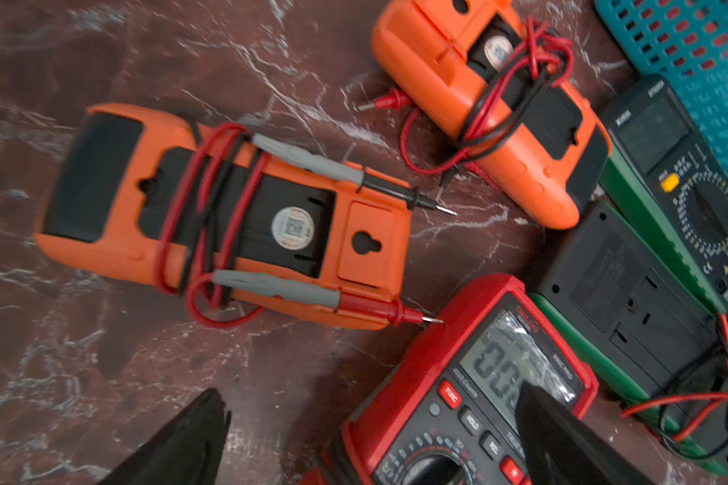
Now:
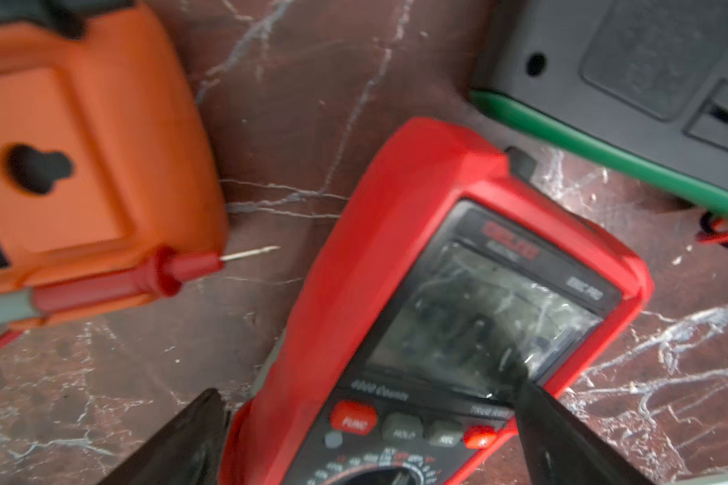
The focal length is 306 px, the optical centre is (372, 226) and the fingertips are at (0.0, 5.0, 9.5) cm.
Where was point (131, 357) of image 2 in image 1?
[244, 389]
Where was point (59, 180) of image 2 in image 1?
[372, 251]
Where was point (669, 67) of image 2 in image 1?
[601, 310]
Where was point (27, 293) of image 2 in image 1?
[339, 293]
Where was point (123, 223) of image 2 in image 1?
[384, 281]
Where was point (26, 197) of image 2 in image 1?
[354, 252]
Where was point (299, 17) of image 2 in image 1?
[452, 232]
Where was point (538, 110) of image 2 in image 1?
[555, 307]
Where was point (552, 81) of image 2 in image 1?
[561, 297]
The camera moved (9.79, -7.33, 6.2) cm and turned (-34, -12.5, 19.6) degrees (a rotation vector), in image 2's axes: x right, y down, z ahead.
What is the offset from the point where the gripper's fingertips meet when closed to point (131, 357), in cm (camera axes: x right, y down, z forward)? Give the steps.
Same point in image 1: (244, 389)
Lens distortion: small
Corrected for the turn = (244, 389) rotated by (34, 12.5, -19.6) degrees = (351, 210)
Parallax in x = 351 - 131 = 220 px
Pixels from centre = 351 - 372 = -21 px
Depth = (focal length × move right - pixels from centre × move ahead) / parallax = (306 × 9.79 - (-21) × 6.2) / 220 = (2995.74 - (-130.2)) / 220 = 3125.94 / 220 = 14.2 cm
Right of the camera ≈ -11.2 cm
Down from the camera ≈ 5.7 cm
From the fingertips = (right, down, depth) - fingertips = (-11.2, 5.7, 14.2) - (0.0, 5.0, 9.5) = (-11.2, 0.7, 4.7) cm
Between the fingers? no
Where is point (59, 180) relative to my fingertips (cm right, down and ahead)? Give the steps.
Same point in image 1: (372, 251)
Lens distortion: small
Corrected for the turn = (372, 251) rotated by (34, 12.5, -19.6) degrees = (420, 40)
Parallax in x = 420 - 59 = 361 px
Pixels from centre = 420 - 372 = 48 px
Depth = (focal length × move right - pixels from centre × move ahead) / parallax = (306 × 9.79 - 48 × 6.2) / 361 = (2995.74 - 297.6) / 361 = 2698.14 / 361 = 7.5 cm
Right of the camera = (x - centre x) × depth / focal length = (59 - 372) × 7.5 / 306 = -7.7 cm
Down from the camera = (y - centre y) × depth / focal length = (180 - 226) × 7.5 / 306 = -1.1 cm
From the fingertips = (right, down, depth) - fingertips = (-7.7, -1.1, 7.5) - (0.0, 5.0, 9.5) = (-7.7, -6.1, -2.0) cm
Between the fingers? no
